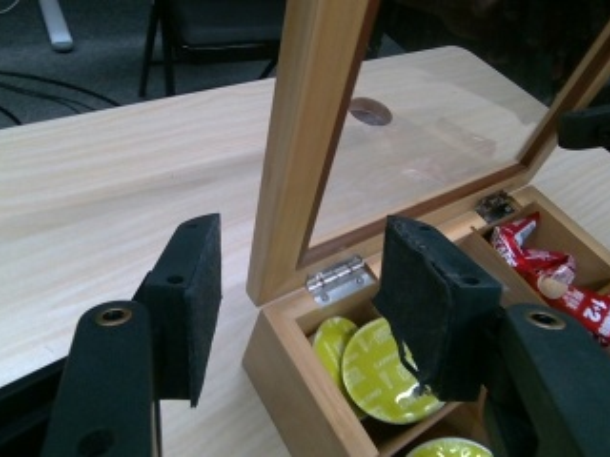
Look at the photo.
Please report the distance between the lens and the yellow capsules at (380, 372). Reply in plain English.
The yellow capsules at (380, 372) sits about 20.7 centimeters away.
Give me the depth of point (149, 54). Reply in plain English.
Estimated at 108.6 centimeters.
Pick the farther one: point (298, 181) or point (111, 39). Reply in plain English.
Point (111, 39), it's more distant.
